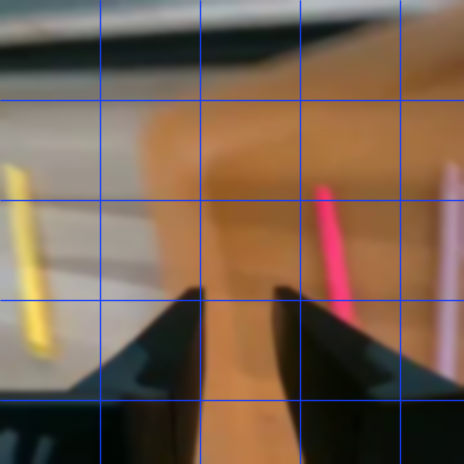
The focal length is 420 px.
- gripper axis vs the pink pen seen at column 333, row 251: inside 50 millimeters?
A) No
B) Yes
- A
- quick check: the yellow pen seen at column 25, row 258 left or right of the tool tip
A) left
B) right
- A
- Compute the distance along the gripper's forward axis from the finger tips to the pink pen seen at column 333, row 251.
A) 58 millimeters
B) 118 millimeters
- B
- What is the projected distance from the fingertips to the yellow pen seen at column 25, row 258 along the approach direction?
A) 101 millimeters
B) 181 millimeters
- B
